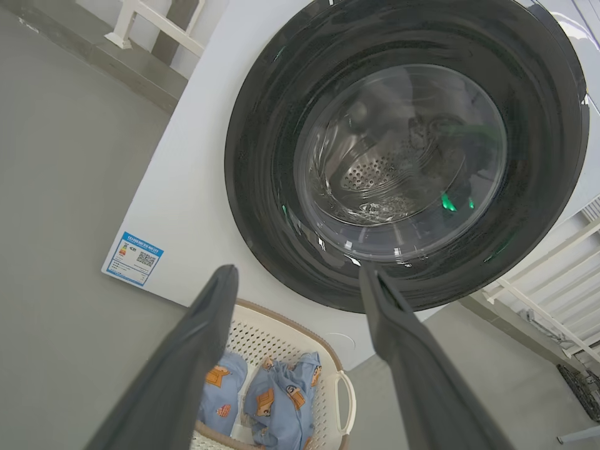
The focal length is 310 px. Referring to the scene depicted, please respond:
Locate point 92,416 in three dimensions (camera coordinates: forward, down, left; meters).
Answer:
(0.405, 0.255, 0.275)

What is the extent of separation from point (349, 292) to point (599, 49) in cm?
46.6

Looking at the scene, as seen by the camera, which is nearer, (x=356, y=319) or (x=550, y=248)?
(x=356, y=319)

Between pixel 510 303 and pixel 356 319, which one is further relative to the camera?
pixel 510 303

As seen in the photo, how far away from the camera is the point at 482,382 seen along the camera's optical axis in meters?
1.160

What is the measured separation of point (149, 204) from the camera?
17.60 inches

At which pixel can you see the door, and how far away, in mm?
[409, 157], 460 mm

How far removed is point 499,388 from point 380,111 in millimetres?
1349

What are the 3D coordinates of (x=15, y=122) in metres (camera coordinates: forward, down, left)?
(0.650, -0.224, 0.620)

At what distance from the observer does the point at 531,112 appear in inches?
13.78

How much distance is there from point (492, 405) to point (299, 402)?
1002mm

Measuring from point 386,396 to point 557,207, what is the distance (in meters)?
0.609

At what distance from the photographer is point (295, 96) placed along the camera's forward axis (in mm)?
353

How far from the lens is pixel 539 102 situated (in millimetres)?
339

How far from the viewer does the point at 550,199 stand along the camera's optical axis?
1.318 feet

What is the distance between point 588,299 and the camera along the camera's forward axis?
175.2 cm

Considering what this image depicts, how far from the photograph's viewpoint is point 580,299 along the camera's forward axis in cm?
174.9

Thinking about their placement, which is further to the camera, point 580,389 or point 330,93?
point 580,389
